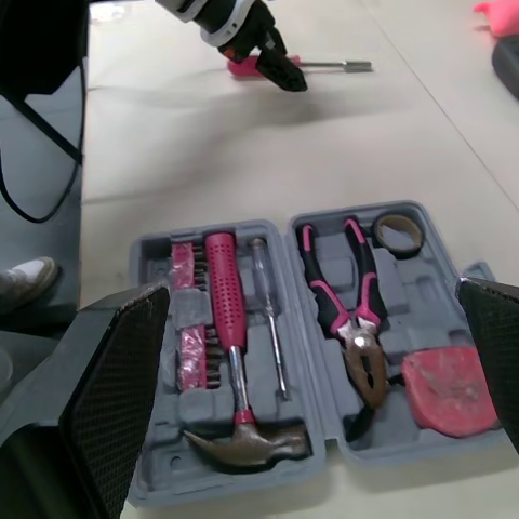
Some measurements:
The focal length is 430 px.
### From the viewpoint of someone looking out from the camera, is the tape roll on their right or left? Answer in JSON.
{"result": "right"}

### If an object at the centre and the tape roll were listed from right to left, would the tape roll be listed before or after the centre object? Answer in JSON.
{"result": "before"}

